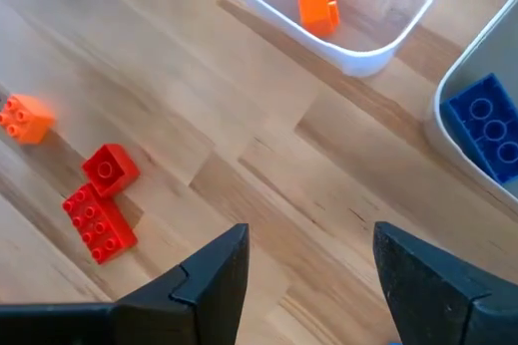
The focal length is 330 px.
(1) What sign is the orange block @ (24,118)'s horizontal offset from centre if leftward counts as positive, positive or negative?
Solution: Positive.
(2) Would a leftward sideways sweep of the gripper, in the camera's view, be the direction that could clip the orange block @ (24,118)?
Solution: Yes.
